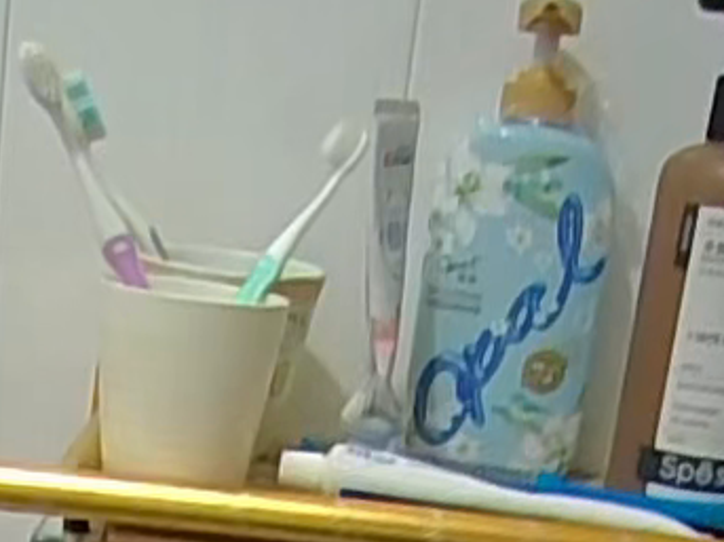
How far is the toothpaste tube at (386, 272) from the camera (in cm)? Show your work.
Edge pixels: (390, 99), (372, 441)
Physical span ≈ 15.2 cm
Span in the image = √((390 − 372)² + (441 − 99)²) = 342 px
Focal length ≈ 1320 px
Distance from the camera = focal length × physical span ÷ span in the image = 1320 × 15.2 ÷ 342 = 58.7 cm
